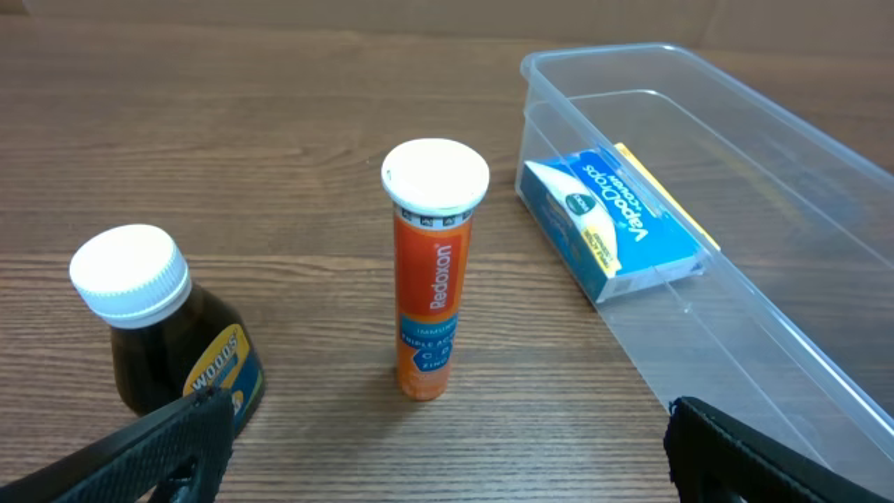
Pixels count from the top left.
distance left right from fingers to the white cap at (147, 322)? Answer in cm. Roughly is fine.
9 cm to the left.
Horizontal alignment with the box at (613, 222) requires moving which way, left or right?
That's right.
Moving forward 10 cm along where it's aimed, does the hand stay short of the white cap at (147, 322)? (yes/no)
No.
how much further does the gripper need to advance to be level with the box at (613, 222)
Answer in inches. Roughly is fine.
7 in.
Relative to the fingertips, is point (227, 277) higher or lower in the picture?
In the picture, point (227, 277) appears higher than the fingertips.
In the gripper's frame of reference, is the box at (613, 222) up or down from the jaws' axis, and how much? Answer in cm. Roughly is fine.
You'd move 3 cm down.
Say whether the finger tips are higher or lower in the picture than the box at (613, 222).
The finger tips are lower in the picture.
